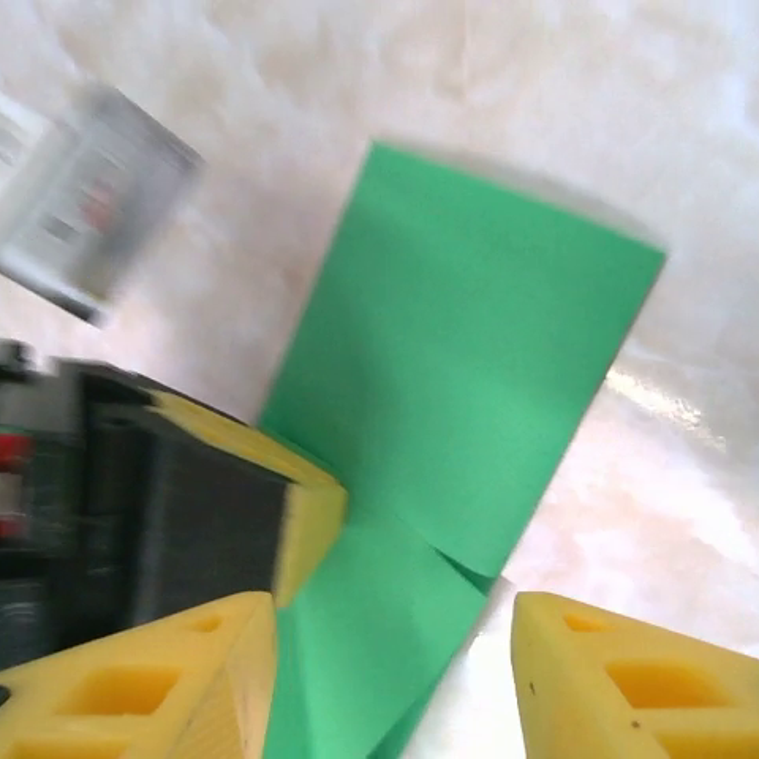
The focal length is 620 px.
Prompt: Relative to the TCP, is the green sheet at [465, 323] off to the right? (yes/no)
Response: Yes.

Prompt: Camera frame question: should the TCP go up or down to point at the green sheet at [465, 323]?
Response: Up.

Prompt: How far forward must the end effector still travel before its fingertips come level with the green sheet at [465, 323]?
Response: 9.4 centimeters.

